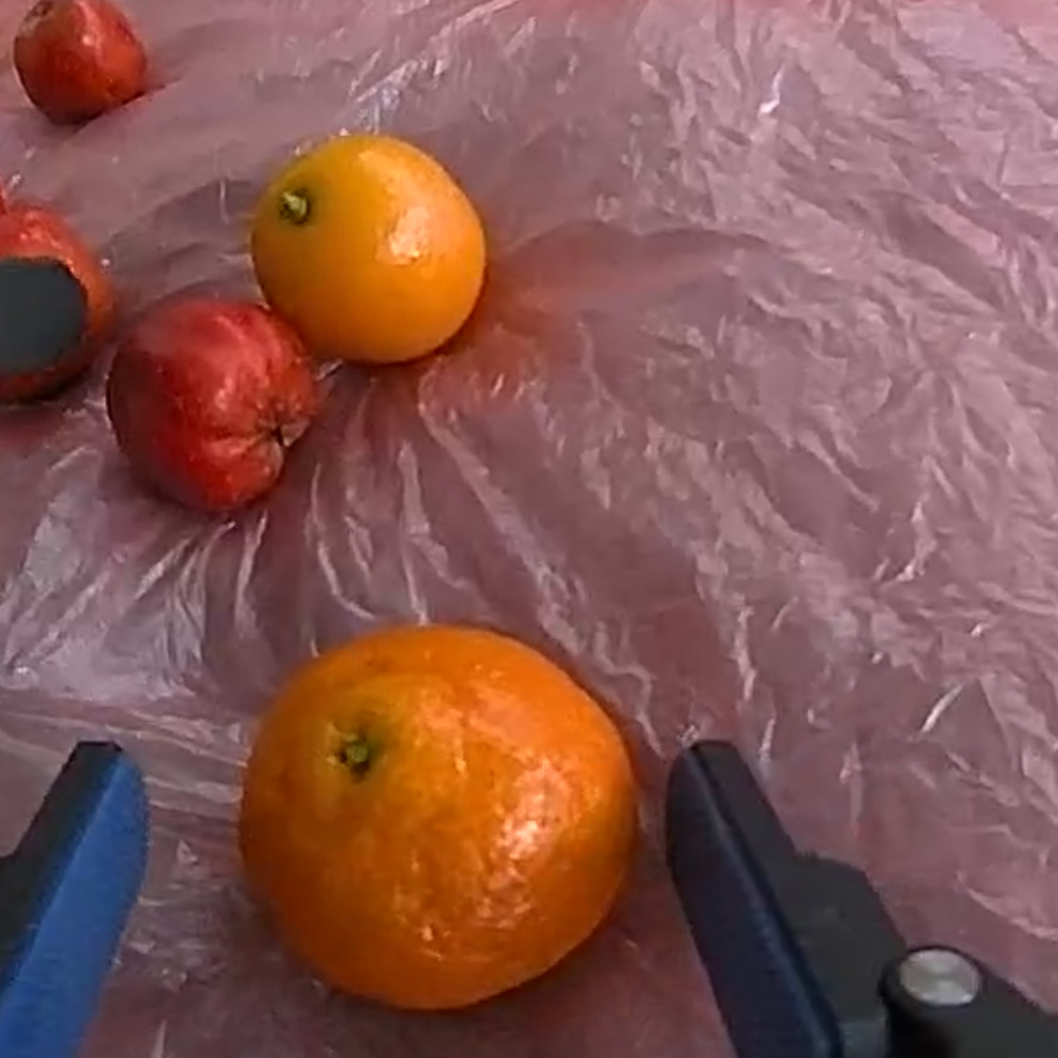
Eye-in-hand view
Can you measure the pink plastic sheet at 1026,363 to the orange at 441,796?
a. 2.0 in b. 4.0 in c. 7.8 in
b.
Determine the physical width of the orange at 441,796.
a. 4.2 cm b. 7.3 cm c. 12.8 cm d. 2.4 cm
a.
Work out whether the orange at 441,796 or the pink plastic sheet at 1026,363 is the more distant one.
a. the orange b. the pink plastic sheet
b.
